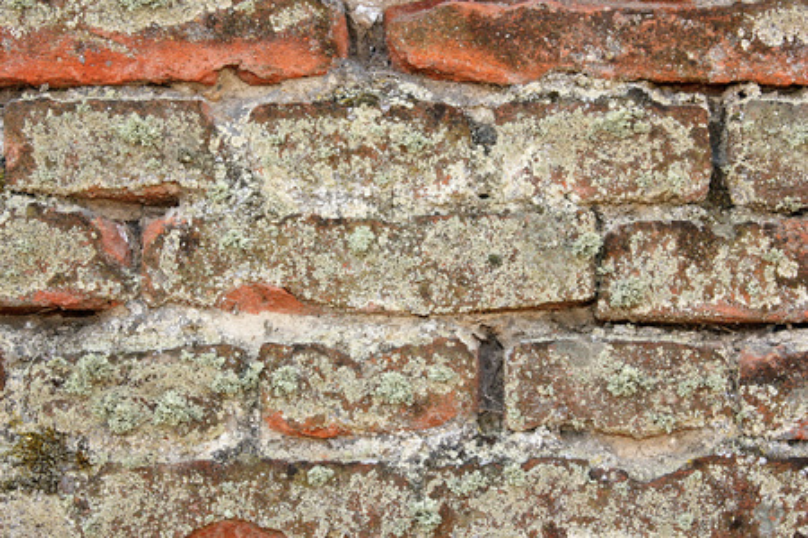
From end to end, how long is the red brick @ (377,260)? Round it.
Answer:
About 22 cm.
what depth is the red brick @ (377,260) at
Round it.
Answer:
About 61 cm.
